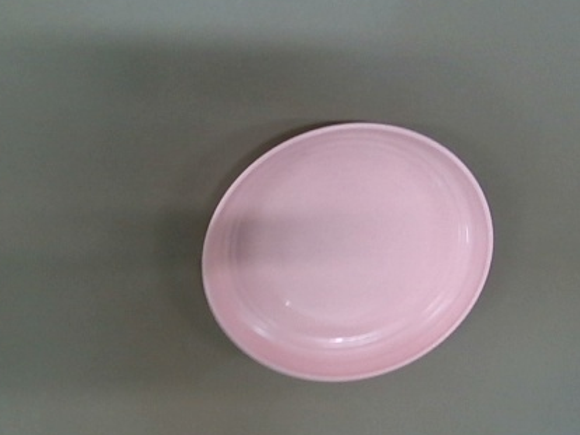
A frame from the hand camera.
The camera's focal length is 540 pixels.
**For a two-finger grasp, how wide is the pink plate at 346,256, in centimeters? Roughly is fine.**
19 centimeters

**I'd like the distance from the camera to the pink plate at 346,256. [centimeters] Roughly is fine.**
39 centimeters

